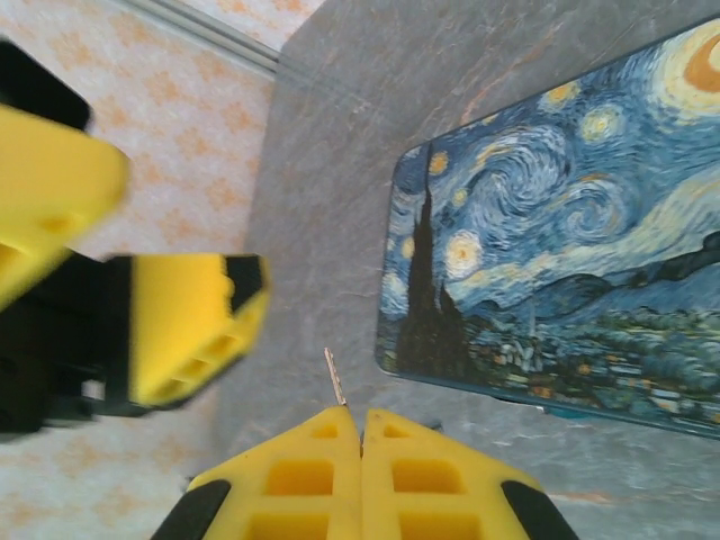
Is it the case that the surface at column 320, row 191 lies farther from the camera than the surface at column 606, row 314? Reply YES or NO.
YES

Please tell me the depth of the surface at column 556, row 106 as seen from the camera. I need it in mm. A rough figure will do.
Looks like 178 mm.

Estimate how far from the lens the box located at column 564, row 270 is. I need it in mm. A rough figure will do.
162 mm.

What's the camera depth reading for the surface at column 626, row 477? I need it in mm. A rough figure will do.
Roughly 198 mm.

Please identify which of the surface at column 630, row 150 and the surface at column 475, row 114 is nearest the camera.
The surface at column 630, row 150 is closest.

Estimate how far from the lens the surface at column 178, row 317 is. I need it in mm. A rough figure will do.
Close to 152 mm.

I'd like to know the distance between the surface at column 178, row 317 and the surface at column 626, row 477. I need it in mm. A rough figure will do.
I get 205 mm.

